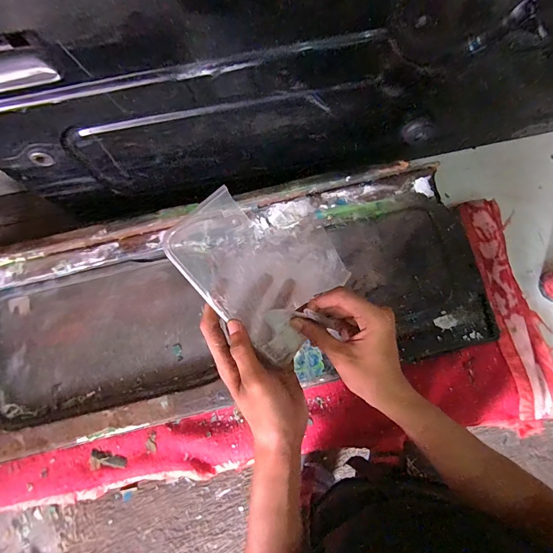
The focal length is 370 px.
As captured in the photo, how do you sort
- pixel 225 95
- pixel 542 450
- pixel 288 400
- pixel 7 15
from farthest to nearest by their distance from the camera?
1. pixel 542 450
2. pixel 225 95
3. pixel 7 15
4. pixel 288 400

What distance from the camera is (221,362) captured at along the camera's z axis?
0.33 m

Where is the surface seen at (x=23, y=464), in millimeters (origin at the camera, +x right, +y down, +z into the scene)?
(-464, 348, 678)

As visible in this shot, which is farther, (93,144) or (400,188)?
(400,188)

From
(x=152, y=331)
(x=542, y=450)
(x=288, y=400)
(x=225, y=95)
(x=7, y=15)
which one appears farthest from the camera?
(x=542, y=450)

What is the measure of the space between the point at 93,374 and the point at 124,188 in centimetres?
35.5

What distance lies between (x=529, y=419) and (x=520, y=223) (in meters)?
0.41

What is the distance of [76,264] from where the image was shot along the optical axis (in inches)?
28.83

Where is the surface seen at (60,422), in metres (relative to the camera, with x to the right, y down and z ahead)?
(-0.373, 0.258, 0.646)

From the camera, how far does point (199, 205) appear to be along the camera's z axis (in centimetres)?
74.3

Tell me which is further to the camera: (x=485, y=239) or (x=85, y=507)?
(x=85, y=507)

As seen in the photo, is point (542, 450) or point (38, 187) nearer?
point (38, 187)

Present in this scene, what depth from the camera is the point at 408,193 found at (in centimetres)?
72.9

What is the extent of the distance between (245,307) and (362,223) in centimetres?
44.3

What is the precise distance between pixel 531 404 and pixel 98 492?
2.684 ft

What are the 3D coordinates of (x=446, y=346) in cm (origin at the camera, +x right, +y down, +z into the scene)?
(30.7, 12.8, 63.8)

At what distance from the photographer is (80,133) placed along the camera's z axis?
0.63 metres

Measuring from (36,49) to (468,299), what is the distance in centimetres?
72.6

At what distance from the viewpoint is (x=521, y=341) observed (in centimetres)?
66.4

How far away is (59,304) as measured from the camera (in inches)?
28.70

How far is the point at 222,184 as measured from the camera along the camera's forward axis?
757 mm

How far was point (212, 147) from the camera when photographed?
0.72 metres

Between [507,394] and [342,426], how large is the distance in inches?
12.42
